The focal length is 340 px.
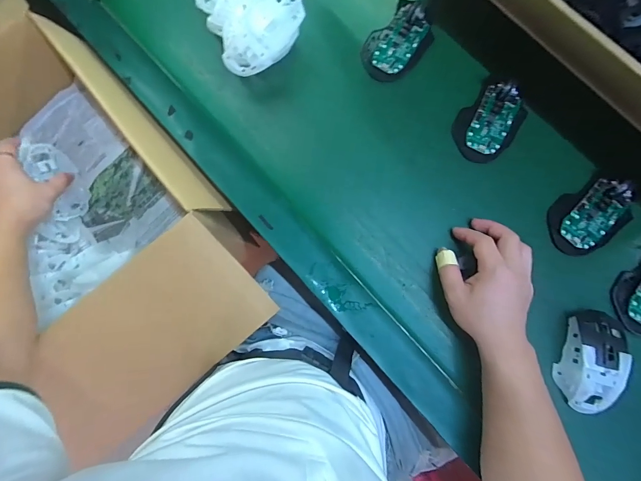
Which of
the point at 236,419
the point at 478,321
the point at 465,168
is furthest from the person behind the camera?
the point at 465,168

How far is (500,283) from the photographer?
366 mm

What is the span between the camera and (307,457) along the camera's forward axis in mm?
300

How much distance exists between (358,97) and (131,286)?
38.8 centimetres

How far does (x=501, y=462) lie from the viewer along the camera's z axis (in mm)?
358

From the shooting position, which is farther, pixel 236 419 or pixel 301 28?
pixel 301 28

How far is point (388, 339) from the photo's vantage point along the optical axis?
0.428m

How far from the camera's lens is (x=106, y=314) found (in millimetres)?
393

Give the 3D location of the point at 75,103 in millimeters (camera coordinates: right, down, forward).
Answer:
(-414, -231, 558)

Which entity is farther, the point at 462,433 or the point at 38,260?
the point at 38,260

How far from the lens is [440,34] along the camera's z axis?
1.562ft

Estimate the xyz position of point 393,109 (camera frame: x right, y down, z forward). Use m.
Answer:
(0.100, -0.180, 0.475)

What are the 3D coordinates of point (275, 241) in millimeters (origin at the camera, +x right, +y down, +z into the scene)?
(-61, 1, 449)

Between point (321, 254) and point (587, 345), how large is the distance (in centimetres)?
32.0

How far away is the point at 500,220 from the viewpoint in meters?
0.454

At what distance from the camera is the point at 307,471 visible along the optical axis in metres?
0.286

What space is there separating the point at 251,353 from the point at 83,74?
421mm

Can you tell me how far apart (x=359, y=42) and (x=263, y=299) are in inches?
14.96

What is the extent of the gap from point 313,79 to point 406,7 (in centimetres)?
15.3

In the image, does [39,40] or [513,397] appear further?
[39,40]

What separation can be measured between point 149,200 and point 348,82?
35.6cm

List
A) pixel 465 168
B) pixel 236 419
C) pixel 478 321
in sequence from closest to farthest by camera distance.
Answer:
pixel 236 419 < pixel 478 321 < pixel 465 168

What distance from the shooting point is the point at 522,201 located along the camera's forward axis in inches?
17.67
